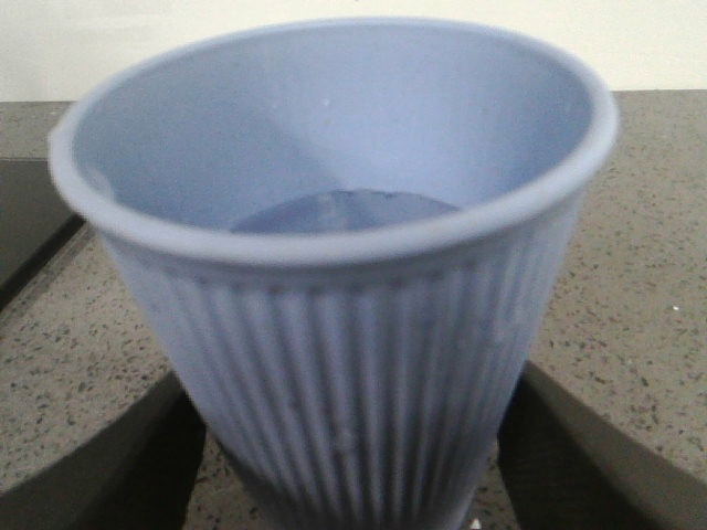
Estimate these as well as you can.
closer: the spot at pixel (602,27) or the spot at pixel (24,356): the spot at pixel (24,356)
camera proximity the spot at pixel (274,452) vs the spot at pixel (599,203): the spot at pixel (274,452)
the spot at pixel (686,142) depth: 11.4 inches
